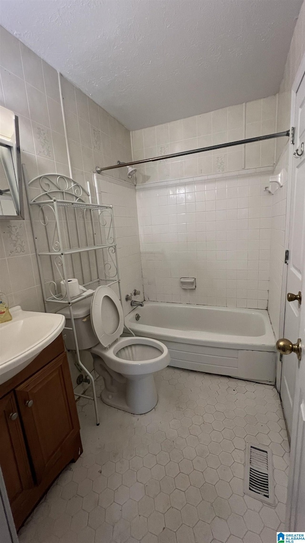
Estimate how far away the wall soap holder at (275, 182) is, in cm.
167.6
